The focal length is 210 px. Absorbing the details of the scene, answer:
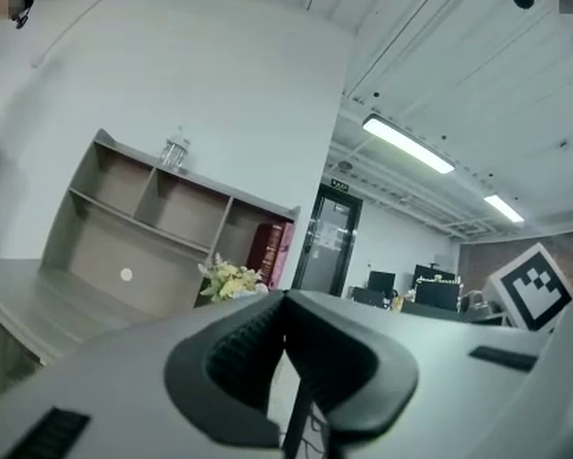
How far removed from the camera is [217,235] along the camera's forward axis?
70.6cm

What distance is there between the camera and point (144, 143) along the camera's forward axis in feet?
2.496

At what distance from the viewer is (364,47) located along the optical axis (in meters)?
1.294

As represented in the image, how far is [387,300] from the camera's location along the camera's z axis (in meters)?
2.921

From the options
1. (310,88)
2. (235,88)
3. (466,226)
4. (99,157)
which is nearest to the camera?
(99,157)

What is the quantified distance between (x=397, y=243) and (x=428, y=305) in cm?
215.7

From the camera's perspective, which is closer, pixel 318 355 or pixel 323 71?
pixel 318 355

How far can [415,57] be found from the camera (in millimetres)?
1213

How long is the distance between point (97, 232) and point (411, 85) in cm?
251.9

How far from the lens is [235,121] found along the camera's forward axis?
87.5 centimetres

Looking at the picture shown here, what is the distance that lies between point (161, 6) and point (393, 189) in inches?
158.33

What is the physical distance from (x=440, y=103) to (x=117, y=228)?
105.49 inches

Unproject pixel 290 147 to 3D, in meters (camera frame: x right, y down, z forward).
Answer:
(0.021, -0.387, 0.941)

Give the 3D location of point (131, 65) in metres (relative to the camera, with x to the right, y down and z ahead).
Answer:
(-0.841, -0.833, 0.735)

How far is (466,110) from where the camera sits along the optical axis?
4.927ft

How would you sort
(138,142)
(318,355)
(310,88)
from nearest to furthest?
(318,355), (138,142), (310,88)

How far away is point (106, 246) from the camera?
0.703 m

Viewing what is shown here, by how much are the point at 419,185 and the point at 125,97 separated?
146.70 inches

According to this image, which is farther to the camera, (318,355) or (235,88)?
(235,88)

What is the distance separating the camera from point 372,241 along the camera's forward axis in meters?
3.958

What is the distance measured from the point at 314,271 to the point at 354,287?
766 mm

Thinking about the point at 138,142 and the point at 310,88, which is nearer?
the point at 138,142

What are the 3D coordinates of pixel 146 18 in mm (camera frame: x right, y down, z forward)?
(-907, -1291, 747)
